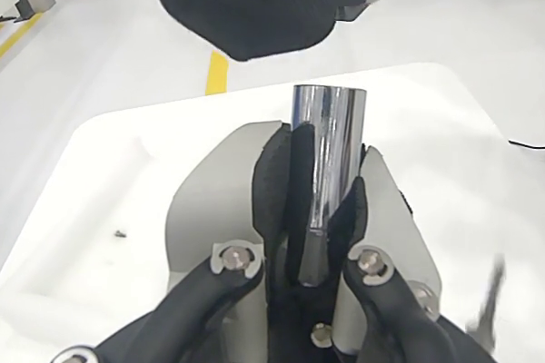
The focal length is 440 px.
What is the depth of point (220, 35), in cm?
11.8
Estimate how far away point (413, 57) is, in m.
2.03
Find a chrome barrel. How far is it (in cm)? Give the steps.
Location: (326, 163)
Edges: (315, 286), (330, 85)
Size in pixels = sqrt((330 - 315)^2 + (286 - 85)^2) = 202 px
Actual size ≈ 4.9 cm
Depth = focal length * actual size / size in pixels = 440 * 4.9 / 202 = 10.7 cm
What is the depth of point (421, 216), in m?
0.45
